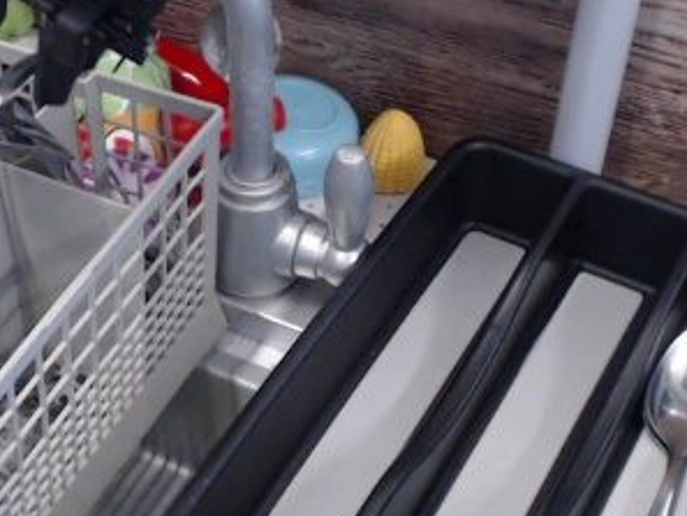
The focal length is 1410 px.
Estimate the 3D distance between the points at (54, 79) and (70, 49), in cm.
2.2
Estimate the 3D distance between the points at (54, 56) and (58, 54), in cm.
0.3
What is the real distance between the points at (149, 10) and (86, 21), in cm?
2.4
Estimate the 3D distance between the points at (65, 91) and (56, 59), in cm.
1.8
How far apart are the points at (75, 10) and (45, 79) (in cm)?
3.6
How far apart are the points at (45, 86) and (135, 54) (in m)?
0.043
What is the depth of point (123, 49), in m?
0.471
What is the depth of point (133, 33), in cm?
46.6
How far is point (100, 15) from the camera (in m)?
0.469
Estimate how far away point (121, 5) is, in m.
0.451
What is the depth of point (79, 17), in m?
0.463
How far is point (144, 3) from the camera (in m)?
0.452
